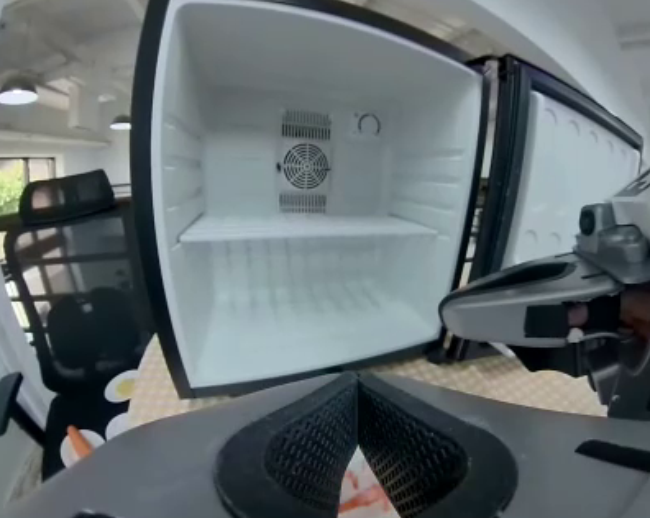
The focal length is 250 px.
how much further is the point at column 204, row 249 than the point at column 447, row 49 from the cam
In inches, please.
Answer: 6.0 in
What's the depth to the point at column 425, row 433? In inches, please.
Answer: 2.4 in
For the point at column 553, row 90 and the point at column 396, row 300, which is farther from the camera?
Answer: the point at column 396, row 300
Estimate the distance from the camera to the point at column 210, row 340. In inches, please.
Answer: 13.5 in
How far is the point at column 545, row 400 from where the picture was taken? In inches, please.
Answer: 10.9 in
